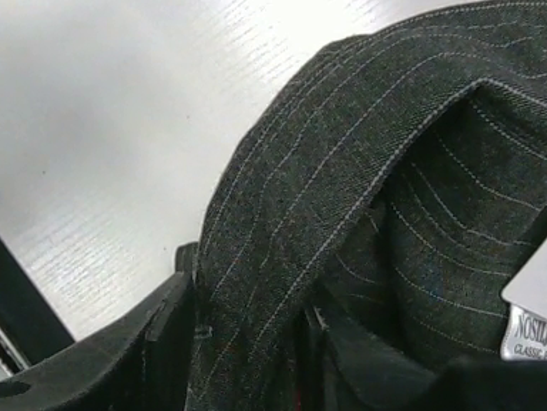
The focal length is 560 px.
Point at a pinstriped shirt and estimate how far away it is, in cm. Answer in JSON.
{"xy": [430, 194], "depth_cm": 14.5}
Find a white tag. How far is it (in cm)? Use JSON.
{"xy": [532, 337], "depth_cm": 15.2}
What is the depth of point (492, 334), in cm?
15.3
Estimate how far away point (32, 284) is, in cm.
30.8
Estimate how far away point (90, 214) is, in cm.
30.7
